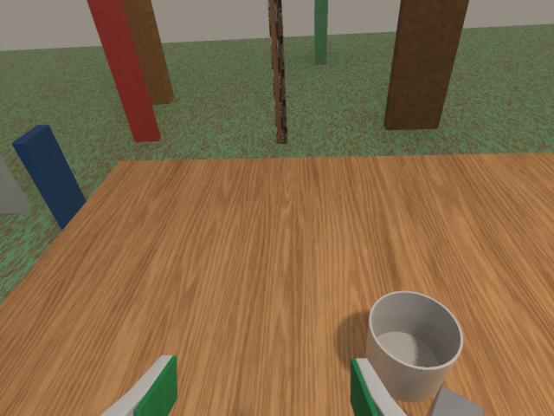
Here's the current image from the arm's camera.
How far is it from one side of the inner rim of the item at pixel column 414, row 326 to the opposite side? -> 61mm
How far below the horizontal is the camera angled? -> 38 degrees
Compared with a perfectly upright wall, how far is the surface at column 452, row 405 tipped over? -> 90 degrees
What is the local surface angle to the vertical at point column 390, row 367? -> 2 degrees
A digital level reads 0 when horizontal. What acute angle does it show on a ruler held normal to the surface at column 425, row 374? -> 2 degrees
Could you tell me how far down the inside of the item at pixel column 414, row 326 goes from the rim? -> 50mm
